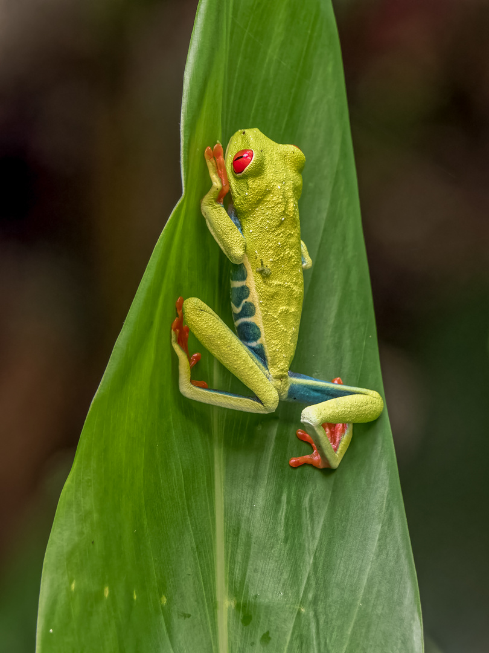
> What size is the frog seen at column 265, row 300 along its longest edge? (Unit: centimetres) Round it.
7
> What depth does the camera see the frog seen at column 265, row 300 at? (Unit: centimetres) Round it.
11
